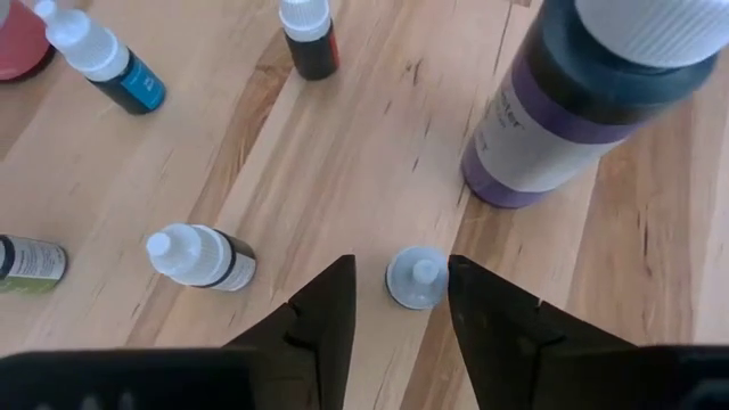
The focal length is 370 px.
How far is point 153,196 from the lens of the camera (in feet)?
0.472

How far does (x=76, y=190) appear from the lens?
0.145 meters

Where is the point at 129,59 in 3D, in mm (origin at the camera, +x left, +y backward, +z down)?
(88, -133, -53)

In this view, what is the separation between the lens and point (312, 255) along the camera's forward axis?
137mm

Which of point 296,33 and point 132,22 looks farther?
point 132,22

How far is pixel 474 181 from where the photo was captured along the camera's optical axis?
13.5 cm

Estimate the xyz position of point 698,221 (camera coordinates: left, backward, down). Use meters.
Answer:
(-0.124, -0.138, 0.006)

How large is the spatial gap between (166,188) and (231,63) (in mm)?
61

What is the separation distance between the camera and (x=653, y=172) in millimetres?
144

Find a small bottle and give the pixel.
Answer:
(416, 277)

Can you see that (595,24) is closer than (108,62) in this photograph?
Yes

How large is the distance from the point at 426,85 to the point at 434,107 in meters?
0.011

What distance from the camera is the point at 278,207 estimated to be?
5.59 inches

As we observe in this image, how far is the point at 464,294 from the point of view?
0.089 meters

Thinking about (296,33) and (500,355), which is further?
(296,33)

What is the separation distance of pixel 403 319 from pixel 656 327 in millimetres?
89

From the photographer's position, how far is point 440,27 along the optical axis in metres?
0.163

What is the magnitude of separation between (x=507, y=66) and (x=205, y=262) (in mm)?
140
